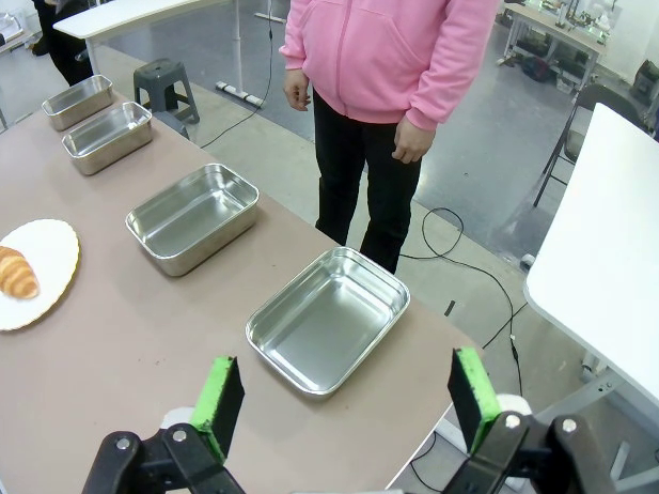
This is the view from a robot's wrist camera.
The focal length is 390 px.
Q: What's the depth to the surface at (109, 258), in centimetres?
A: Approx. 53.1 centimetres
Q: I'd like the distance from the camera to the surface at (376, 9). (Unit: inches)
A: Approx. 26.5 inches
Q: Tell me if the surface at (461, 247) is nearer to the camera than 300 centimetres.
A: Yes
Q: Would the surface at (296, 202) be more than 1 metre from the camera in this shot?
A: Yes
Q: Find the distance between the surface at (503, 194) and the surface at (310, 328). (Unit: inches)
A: Approx. 78.0 inches
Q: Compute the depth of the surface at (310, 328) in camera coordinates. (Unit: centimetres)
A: Approx. 48.6 centimetres
